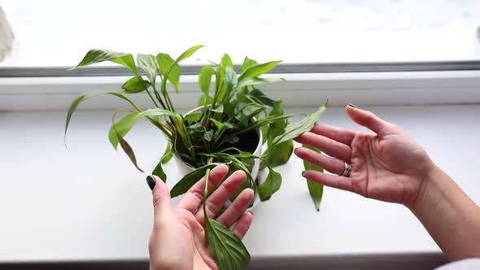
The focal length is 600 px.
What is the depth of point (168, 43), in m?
1.10
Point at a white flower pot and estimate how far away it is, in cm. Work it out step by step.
Location: (189, 168)
Edges: (173, 156), (259, 160)
Size in the image = sqrt((259 - 173)^2 + (160 - 156)^2) = 86 px
True size ≈ 12.1 cm
Depth = focal length * true size / size in the image = 600 * 12.1 / 86 = 84.4 cm
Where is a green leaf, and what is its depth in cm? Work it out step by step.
Location: (89, 96)
Edges: (68, 110), (124, 95)
Size in the image = sqrt((124 - 68)^2 + (110 - 95)^2) = 58 px
True size ≈ 7.4 cm
Depth = focal length * true size / size in the image = 600 * 7.4 / 58 = 76.6 cm
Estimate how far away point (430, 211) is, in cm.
84.8
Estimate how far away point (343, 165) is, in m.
0.90
